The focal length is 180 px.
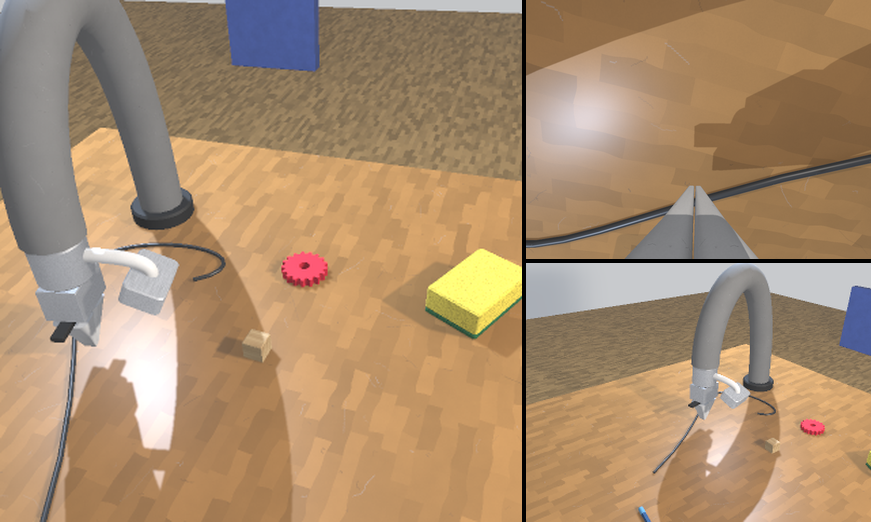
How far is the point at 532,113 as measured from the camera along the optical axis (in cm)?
10.3

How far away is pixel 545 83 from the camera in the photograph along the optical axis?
0.317 ft

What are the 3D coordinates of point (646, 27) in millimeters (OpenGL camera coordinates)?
(-25, 49, -87)

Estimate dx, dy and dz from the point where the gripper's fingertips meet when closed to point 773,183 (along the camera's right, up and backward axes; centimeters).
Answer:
(5.3, 0.0, -1.9)

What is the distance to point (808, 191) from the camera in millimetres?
133

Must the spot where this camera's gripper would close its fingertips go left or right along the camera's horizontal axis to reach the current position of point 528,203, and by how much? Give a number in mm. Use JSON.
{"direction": "left", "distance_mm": 122}

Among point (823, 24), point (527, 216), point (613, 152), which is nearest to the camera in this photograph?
point (823, 24)

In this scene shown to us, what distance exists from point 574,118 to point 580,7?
0.058m

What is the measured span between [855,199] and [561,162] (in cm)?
21.3

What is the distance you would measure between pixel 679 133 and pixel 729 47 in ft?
0.181

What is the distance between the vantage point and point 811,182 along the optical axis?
129 millimetres

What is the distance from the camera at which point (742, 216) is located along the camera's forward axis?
0.142 meters

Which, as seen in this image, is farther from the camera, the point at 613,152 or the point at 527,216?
the point at 527,216

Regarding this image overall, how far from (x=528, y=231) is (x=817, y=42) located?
238mm

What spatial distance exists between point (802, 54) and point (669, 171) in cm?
10.4

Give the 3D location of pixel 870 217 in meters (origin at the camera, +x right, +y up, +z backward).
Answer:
(0.139, -0.071, -0.146)

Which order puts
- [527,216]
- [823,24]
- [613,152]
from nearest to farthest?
[823,24], [613,152], [527,216]

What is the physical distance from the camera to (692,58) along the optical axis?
0.093 meters

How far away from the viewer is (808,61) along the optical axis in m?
0.095

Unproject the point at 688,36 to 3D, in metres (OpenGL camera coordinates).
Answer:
(-0.005, 0.046, -0.089)

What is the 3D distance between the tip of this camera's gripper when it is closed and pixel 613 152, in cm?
5.8

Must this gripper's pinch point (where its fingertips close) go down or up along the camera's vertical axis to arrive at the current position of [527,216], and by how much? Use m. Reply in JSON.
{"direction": "down", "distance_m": 0.029}

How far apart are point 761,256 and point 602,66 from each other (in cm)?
19.5

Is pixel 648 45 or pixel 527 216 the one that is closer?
pixel 648 45

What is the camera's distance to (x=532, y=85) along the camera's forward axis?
97 millimetres

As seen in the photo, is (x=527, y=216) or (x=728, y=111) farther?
(x=527, y=216)

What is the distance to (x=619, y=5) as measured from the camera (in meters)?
0.083
